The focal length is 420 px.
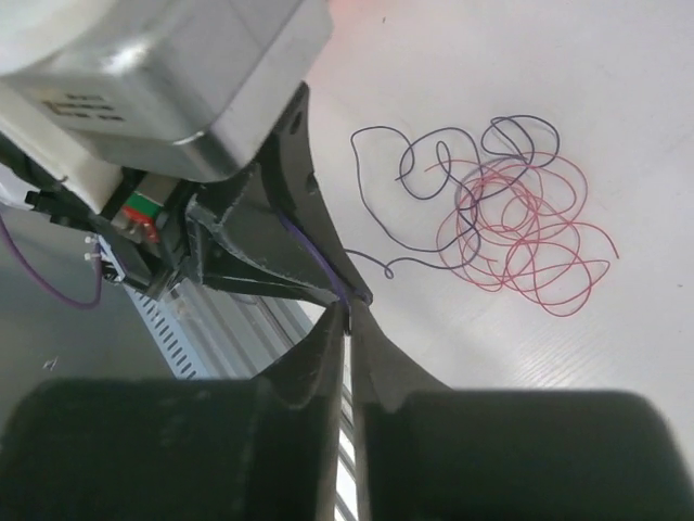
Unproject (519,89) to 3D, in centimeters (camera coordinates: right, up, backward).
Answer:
(16.4, 16.7, -41.1)

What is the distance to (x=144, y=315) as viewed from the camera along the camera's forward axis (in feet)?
1.67

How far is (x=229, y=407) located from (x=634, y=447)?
31mm

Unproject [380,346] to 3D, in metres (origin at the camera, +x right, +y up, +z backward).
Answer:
(0.007, -0.020, -0.101)

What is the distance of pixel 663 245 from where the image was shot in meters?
0.35

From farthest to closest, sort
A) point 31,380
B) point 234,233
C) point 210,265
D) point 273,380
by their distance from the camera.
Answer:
1. point 31,380
2. point 210,265
3. point 234,233
4. point 273,380

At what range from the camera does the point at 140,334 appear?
1.680 ft

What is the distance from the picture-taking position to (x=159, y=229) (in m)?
0.12

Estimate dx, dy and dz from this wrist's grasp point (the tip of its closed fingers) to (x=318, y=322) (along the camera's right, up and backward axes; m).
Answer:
(-0.008, 0.000, 0.028)

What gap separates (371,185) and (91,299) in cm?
39.7

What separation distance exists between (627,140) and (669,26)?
0.364ft

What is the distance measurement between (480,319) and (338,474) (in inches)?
12.35

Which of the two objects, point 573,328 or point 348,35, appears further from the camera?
point 348,35

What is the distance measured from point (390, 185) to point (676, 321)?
0.892ft

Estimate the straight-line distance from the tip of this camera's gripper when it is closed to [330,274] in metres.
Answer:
0.03

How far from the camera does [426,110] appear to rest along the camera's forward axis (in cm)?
43.7

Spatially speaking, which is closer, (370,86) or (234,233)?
(234,233)

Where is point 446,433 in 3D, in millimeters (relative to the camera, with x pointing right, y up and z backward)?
(7, -13, -32)

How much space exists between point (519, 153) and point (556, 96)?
0.212 feet

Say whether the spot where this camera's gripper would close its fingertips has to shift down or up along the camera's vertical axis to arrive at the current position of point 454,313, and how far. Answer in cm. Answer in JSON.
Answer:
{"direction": "down", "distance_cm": 3.0}

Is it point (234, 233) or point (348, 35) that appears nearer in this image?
point (234, 233)

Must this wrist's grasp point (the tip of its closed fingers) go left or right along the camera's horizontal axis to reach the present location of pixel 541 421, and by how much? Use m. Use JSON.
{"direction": "right", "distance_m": 0.016}

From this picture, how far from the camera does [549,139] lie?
1.297 feet

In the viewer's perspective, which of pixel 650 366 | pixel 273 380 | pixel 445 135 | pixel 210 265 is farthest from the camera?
pixel 445 135

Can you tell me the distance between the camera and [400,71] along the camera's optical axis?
453mm

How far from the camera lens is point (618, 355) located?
1.127ft

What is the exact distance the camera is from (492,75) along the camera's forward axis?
0.42m
